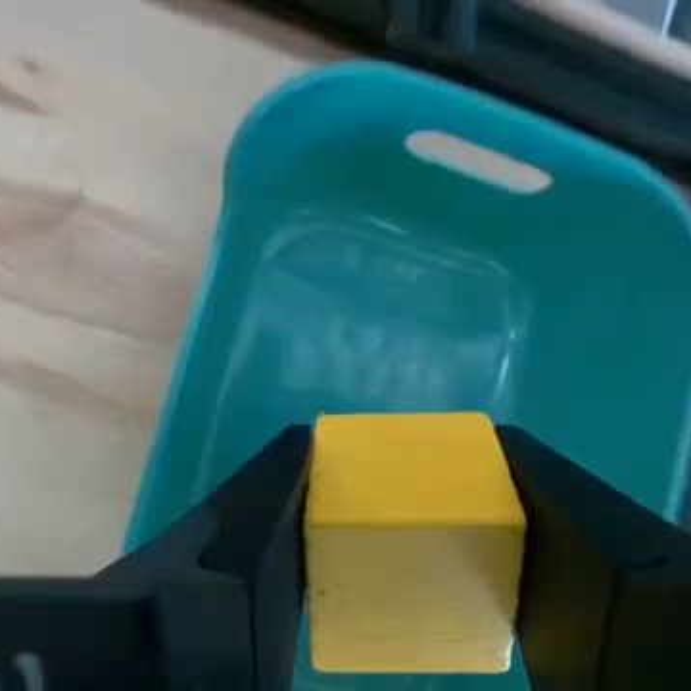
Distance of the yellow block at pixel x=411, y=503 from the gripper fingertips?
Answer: About 2.6 centimeters.
